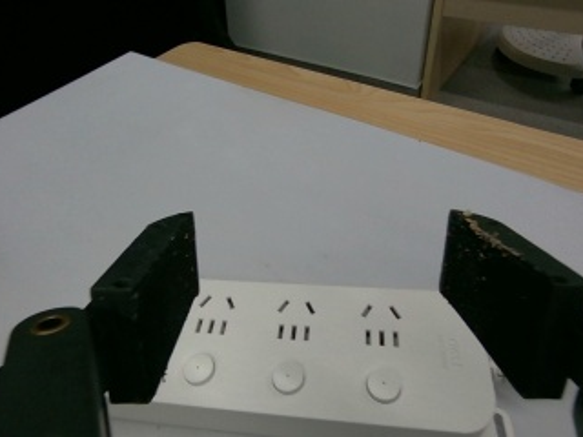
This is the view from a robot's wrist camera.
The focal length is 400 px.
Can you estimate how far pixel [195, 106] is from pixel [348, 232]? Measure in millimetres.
243mm.
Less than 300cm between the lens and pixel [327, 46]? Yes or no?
Yes.
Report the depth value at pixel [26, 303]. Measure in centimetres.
25.8cm.
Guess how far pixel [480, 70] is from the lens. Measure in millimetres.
1625mm.
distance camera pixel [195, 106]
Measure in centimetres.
42.6cm.
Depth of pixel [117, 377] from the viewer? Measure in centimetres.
7.2cm.
